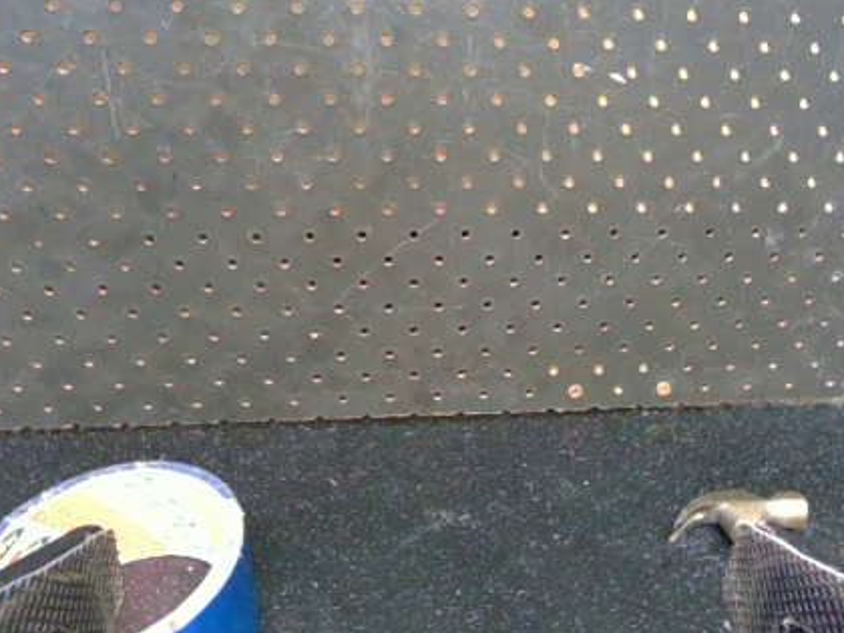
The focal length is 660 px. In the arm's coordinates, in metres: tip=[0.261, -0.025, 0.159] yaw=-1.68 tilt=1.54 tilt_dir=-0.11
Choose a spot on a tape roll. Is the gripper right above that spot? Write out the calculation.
Tape roll: at (163, 505)
Spot straight below the gripper: below the image
Offset right in the image ≈ -0.107 m
Offset up in the image ≈ 0.122 m
Image right, in the arm's axes = (cos(yaw), sin(yaw)) = (cos(-1.68), sin(-1.68)) = (-0.109, -0.994)
Image up, in the arm's axes = (-sin(yaw), cos(yaw)) = (0.994, -0.109)
Move = offset right × image right + offset up × image up = -0.107 × (-0.109, -0.994) + 0.122 × (0.994, -0.109) = (0.133, 0.093) m
New position = tip + move = (0.261, -0.025) + (0.133, 0.093) = (0.394, 0.068) m
Distance to move = √(0.133² + 0.093²) = 0.162 m
Lined up (within 0.02 m)? 0.162 ≥ 0.02, so no
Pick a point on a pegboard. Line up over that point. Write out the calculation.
Pegboard: at (374, 189)
Spot straight below the gripper: below the image
Offset right in the image ≈ -0.032 m
Offset up in the image ≈ 0.252 m
Image right, in the arm's axes = (cos(yaw), sin(yaw)) = (cos(-1.68), sin(-1.68)) = (-0.109, -0.994)
Image up, in the arm's axes = (-sin(yaw), cos(yaw)) = (0.994, -0.109)
Move = offset right × image right + offset up × image up = -0.032 × (-0.109, -0.994) + 0.252 × (0.994, -0.109) = (0.254, 0.004) m
New position = tip + move = (0.261, -0.025) + (0.254, 0.004) = (0.515, -0.021) m
Distance to move = √(0.254² + 0.004²) = 0.254 m
Lined up before the move (within 0.02 m)? 0.254 ≥ 0.02, so no
